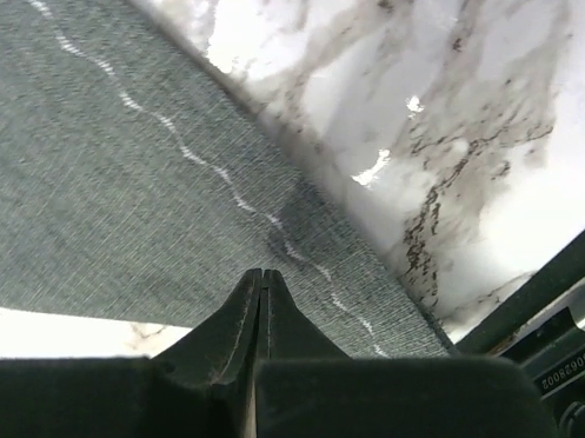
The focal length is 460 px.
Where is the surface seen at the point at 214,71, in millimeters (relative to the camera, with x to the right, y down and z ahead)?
(-23, -44, 136)

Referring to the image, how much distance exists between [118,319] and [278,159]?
0.12m

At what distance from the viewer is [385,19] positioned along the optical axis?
12.3 cm

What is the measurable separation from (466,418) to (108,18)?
0.14m

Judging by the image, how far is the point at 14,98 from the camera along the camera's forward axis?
14.9 cm

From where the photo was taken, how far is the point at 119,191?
166mm

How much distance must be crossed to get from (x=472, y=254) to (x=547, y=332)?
0.06 m

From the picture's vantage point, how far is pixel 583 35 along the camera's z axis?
119 mm

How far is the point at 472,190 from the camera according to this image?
5.87 inches

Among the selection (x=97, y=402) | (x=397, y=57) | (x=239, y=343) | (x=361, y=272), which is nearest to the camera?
(x=97, y=402)

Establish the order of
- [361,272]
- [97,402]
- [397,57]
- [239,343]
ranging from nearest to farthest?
[97,402]
[239,343]
[397,57]
[361,272]

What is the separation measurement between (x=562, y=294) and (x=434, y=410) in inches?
7.43

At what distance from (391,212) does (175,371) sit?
0.339 ft

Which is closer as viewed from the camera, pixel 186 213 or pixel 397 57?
pixel 397 57

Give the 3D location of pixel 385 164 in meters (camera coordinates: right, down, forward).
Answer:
(0.029, -0.017, 0.148)

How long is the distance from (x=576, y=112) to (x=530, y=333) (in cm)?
10.7

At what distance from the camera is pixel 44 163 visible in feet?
0.54

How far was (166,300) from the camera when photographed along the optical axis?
197 millimetres

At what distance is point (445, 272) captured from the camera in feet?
0.56

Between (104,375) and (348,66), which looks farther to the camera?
(348,66)

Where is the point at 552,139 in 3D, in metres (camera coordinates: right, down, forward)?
(0.076, -0.023, 0.136)

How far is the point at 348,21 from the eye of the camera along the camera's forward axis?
0.408 feet

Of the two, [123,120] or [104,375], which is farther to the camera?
[123,120]
